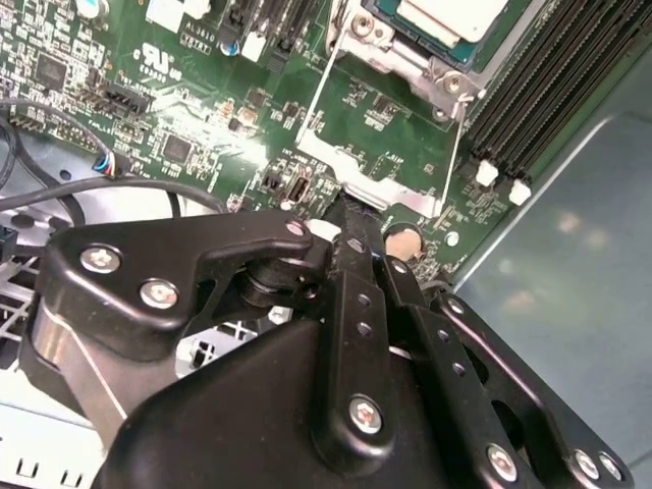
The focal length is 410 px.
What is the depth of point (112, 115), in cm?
18.1
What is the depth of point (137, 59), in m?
0.17
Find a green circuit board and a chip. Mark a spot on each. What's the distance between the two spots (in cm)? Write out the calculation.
Green circuit board: at (188, 142), depth: about 18.8 cm
Chip: at (51, 70), depth: about 17.0 cm
Gap across the image: about 5.9 cm
Depth gap = 18.8 - 17.0 = 1.8 cm
Total distance = sqrt(gap across the image^2 + depth gap^2) = sqrt(5.9^2 + 1.8^2) = 6.2 cm
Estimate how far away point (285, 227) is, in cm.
11.8
